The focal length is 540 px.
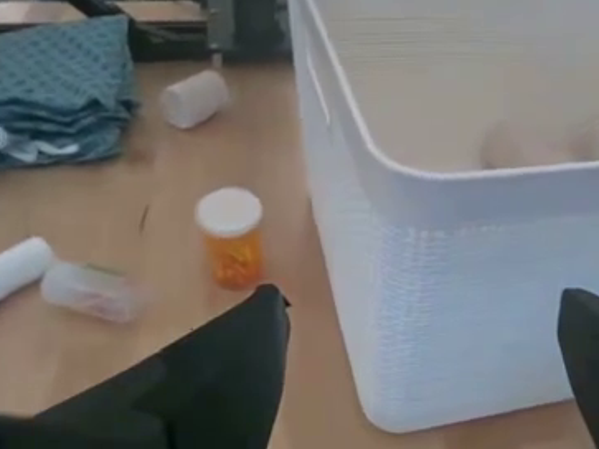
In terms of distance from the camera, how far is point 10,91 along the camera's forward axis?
520 millimetres

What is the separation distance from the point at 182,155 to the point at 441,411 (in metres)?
0.347

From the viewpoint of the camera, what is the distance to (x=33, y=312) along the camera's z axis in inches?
15.71

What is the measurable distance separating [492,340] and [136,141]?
41.7cm

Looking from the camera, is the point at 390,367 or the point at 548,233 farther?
the point at 390,367

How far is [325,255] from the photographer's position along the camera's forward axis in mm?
410

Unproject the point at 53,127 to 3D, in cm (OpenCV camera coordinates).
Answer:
(-21.7, -8.6, 51.8)

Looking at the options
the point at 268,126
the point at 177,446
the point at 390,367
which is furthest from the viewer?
the point at 268,126

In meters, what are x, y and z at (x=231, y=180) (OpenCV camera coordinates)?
(-0.059, -0.040, 0.504)

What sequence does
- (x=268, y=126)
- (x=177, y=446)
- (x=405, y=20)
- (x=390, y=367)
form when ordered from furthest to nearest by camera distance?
(x=268, y=126) > (x=405, y=20) > (x=390, y=367) > (x=177, y=446)

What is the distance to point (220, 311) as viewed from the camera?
39.5 centimetres

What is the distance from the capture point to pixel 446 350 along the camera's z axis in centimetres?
24.7

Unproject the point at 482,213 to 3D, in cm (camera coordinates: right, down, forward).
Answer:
(6.2, -0.4, 17.6)

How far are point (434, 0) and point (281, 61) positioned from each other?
294 mm

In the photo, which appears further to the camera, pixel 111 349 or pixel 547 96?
pixel 547 96

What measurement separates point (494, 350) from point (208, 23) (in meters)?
0.545

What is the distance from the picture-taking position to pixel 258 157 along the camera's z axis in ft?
1.738

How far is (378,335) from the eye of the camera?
0.802ft

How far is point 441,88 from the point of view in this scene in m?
0.459

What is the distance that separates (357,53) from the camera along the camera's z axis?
431mm

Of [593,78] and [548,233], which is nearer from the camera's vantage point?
[548,233]

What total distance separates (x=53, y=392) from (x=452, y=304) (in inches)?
10.29

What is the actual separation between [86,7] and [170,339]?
1.416 feet
